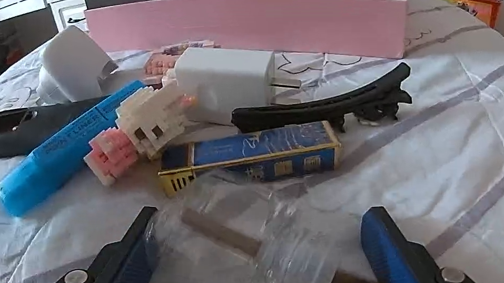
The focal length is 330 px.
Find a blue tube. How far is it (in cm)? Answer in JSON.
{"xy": [52, 163], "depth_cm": 13.2}
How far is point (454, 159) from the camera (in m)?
0.133
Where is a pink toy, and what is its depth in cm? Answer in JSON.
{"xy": [110, 157], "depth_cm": 12.6}
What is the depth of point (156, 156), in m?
0.141
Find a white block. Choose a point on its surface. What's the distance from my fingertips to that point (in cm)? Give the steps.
Where the fingertips would meet: pixel (263, 218), depth ~ 12.9 cm
White block: pixel (228, 80), depth ~ 15.7 cm
Forward = object depth - fingertip depth = 15.7 - 12.9 = 2.8 cm
Right of the fingertips ~ -1.7 cm
Down from the fingertips ~ -6.0 cm
Total distance = sqrt(forward**2 + right**2 + down**2) = sqrt(2.8**2 + (-1.7)**2 + (-6.0)**2) = 6.8 cm
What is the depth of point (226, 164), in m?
0.131
